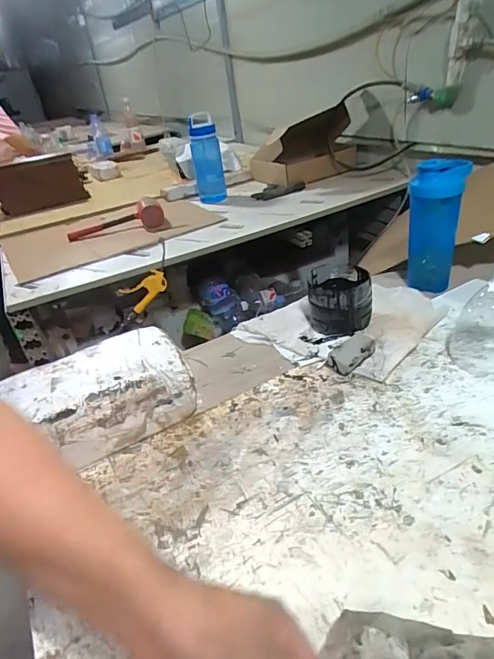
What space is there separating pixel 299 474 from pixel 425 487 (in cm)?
13.4

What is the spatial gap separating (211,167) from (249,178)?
20.1cm

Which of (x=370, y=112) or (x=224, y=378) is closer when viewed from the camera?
(x=224, y=378)

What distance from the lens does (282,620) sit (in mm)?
268

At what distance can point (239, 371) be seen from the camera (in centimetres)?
68.8

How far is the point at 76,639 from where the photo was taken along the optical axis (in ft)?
1.232

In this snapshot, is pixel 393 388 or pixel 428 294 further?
pixel 428 294

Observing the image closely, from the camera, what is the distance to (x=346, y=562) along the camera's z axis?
15.95 inches

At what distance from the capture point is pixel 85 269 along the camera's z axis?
49.13 inches

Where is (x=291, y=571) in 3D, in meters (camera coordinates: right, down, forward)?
(0.041, 0.226, 0.405)

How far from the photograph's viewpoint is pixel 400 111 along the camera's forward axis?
4.528 feet

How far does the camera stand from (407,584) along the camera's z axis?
1.256ft

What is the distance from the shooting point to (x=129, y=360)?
0.560m

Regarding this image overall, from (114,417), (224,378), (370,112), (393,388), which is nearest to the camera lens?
(114,417)

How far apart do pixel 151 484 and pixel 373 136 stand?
1.587 meters

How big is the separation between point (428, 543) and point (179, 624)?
277 mm

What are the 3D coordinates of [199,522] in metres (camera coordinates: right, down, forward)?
(-0.050, 0.204, 0.459)

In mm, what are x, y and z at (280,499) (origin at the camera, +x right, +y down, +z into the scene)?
(37, 185, 472)

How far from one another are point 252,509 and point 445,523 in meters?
0.193

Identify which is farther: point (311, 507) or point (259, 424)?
point (259, 424)

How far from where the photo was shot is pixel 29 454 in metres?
0.267

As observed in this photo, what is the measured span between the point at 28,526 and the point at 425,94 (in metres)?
1.453

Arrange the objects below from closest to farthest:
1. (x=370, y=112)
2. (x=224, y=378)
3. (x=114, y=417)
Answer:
(x=114, y=417) → (x=224, y=378) → (x=370, y=112)
